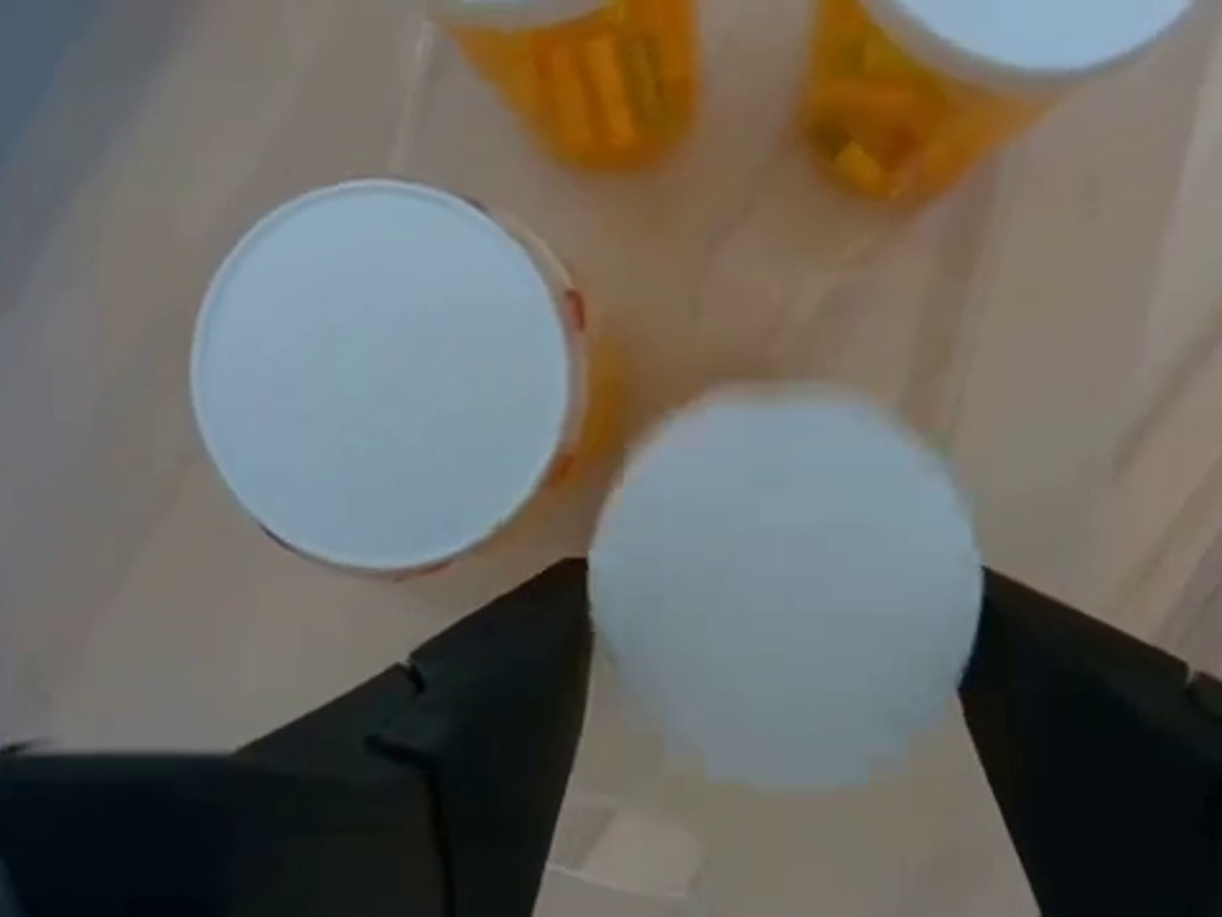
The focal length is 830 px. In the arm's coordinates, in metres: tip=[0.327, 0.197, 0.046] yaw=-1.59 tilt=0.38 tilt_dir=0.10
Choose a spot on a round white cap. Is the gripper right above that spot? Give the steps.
Round white cap: pixel (780, 612)
Where the gripper would land: (787, 610)
Offset right in the picture: about -0.001 m
Offset up in the picture: about 0.002 m
Picture right, in the arm's axes = (cos(yaw), sin(yaw)) = (cos(-1.59), sin(-1.59)) = (-0.019, -1.000)
Picture up, in the arm's axes = (-sin(yaw), cos(yaw)) = (1.000, -0.019)
Move = offset right * picture right + offset up * picture up = -0.001 * (-0.019, -1.000) + 0.002 * (1.000, -0.019) = (0.002, 0.001) m
Target = tip + move = (0.327, 0.197) + (0.002, 0.001) = (0.329, 0.198) m
Distance to move = sqrt(0.002^2 + 0.001^2) = 0.002 m
Lined up (within 0.02 m)? 0.002 < 0.02, so yes
